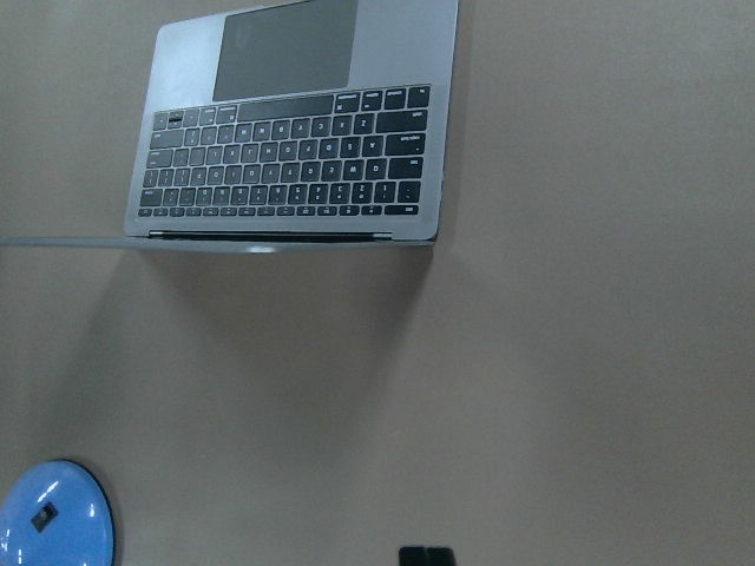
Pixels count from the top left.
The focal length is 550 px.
> Width of the keyboard greater than 40mm? Write 1 for yes and 0 for no.
1
> Depth estimate for the keyboard, please.
430mm
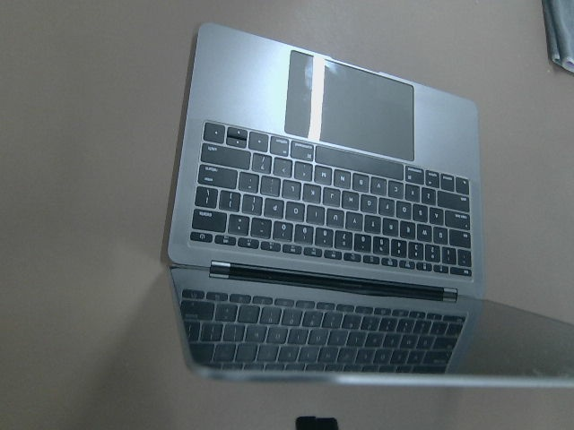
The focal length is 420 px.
> Depth estimate for the keyboard at x=273, y=193, please.
354mm
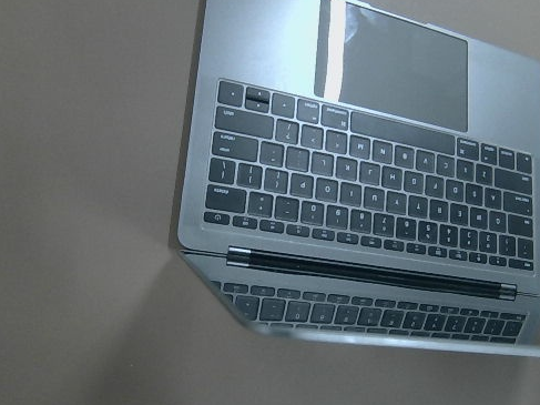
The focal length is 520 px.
> Depth estimate for the keyboard at x=311, y=169, please.
368mm
